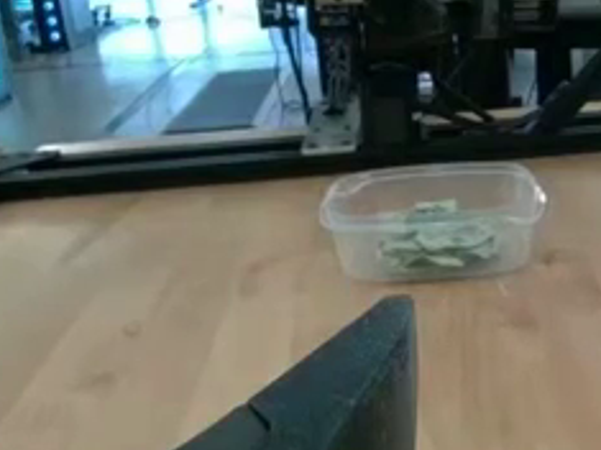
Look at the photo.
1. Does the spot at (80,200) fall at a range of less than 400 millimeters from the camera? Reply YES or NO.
NO.
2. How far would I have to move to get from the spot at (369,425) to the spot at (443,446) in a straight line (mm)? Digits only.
315
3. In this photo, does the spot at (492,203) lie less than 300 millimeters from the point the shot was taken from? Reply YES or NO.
NO.
